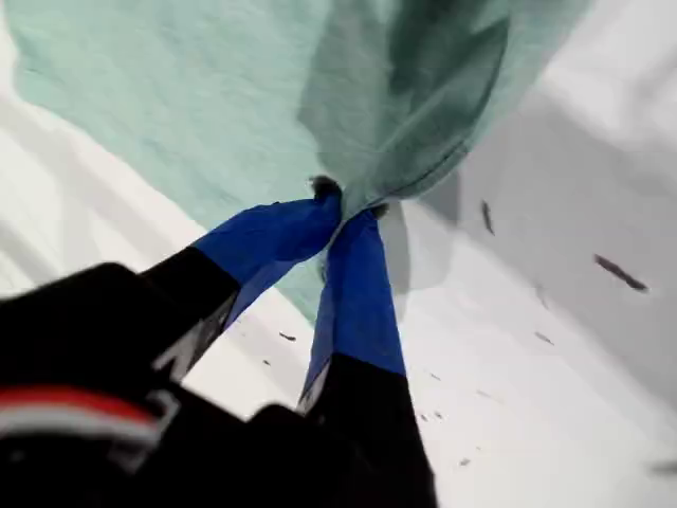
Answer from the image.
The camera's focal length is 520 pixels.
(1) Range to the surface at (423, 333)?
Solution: 0.259 m
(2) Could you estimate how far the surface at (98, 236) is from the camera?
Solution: 0.434 m
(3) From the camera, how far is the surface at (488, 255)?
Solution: 0.220 m
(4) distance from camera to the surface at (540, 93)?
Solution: 0.183 m
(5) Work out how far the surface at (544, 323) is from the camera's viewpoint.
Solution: 0.216 m
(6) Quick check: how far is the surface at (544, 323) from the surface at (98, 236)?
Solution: 0.359 m
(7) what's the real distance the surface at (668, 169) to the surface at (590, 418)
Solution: 0.109 m
